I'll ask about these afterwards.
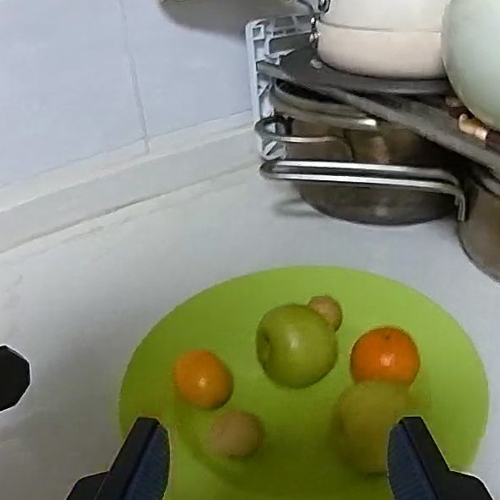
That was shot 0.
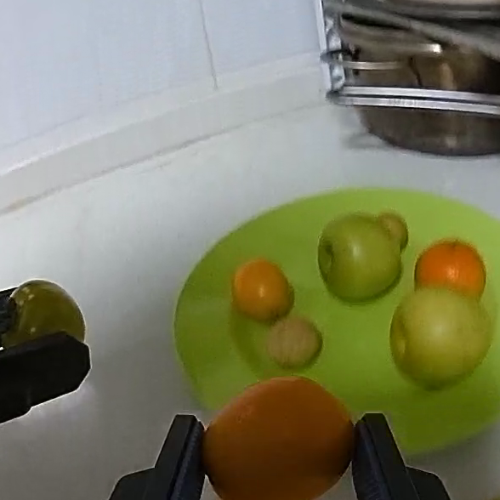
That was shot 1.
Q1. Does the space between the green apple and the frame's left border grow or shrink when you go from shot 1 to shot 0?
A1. Shrink

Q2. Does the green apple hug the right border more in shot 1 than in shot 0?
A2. Yes

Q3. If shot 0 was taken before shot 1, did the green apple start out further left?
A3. Yes

